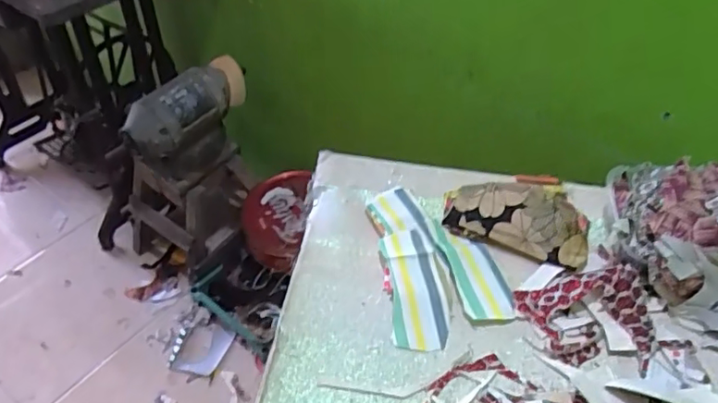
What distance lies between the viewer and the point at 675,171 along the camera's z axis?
60.3 centimetres

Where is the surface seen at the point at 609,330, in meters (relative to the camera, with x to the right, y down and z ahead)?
(0.237, 0.122, 0.551)

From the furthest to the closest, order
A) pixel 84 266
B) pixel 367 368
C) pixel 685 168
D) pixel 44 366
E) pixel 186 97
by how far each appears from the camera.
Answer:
pixel 84 266, pixel 44 366, pixel 186 97, pixel 685 168, pixel 367 368

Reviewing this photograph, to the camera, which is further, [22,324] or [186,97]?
[22,324]

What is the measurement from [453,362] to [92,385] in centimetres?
105.9

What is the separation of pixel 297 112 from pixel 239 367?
2.134ft

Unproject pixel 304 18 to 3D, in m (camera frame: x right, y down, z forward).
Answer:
(-0.111, -0.378, 1.201)

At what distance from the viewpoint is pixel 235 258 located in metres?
1.486

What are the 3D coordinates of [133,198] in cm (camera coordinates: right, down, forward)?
(-54.9, -0.8, 142.1)

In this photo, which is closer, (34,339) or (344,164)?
(344,164)

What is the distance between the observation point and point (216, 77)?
1.243 metres

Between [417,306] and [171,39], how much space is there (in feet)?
3.455

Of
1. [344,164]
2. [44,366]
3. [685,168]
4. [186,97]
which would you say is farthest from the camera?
[44,366]

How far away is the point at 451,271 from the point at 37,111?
5.004 ft

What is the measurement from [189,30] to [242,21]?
0.502 ft

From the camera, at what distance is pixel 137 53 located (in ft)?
4.607

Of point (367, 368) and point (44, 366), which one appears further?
point (44, 366)

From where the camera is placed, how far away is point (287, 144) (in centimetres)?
163.0

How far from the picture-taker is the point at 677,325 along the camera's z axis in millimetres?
568

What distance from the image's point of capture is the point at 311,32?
1250 mm

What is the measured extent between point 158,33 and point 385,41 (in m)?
0.539

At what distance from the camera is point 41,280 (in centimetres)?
150.7

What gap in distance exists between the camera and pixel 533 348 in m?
0.546
